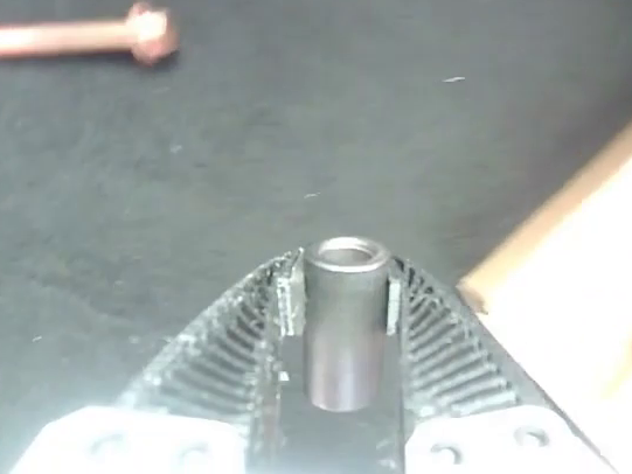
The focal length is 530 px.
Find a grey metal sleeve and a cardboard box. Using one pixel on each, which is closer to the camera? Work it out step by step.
Grey metal sleeve: pixel (342, 334), depth ≈ 12.3 cm
Cardboard box: pixel (591, 207), depth ≈ 20.3 cm
Depths: 12.3 < 20.3
Closer: grey metal sleeve
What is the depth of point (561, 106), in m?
0.215
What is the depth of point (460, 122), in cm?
21.4
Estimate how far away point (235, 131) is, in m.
0.211
